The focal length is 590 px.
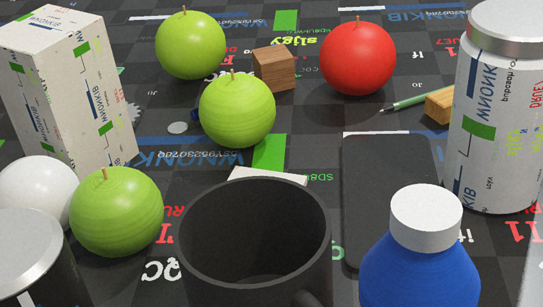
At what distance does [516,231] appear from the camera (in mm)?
439

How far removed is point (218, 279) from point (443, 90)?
29.3cm

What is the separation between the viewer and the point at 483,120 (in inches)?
15.98

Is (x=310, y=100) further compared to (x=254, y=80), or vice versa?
(x=310, y=100)

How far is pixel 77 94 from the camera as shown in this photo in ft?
1.548

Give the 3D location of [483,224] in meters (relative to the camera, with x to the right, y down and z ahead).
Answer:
(0.160, 0.054, 0.448)

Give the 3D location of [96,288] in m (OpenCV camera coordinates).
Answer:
(-0.127, 0.098, 0.428)

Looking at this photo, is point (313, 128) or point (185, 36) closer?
point (313, 128)

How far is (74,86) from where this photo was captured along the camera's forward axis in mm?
467

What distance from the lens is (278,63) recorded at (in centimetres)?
60.4

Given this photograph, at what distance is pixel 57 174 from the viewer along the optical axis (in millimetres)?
444

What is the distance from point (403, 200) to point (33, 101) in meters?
0.323

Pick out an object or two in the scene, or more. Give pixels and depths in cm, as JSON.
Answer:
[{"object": "cube", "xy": [275, 67], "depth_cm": 60.5}, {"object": "box", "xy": [65, 89], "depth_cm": 46.0}, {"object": "ball", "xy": [39, 186], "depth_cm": 43.3}, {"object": "coin", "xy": [177, 128], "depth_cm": 58.0}]

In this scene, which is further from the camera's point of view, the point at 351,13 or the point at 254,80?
the point at 351,13

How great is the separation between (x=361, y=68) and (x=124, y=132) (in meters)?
0.227

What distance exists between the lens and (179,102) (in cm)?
62.1

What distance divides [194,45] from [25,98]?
0.643ft

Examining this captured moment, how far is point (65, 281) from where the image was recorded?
30.0 cm
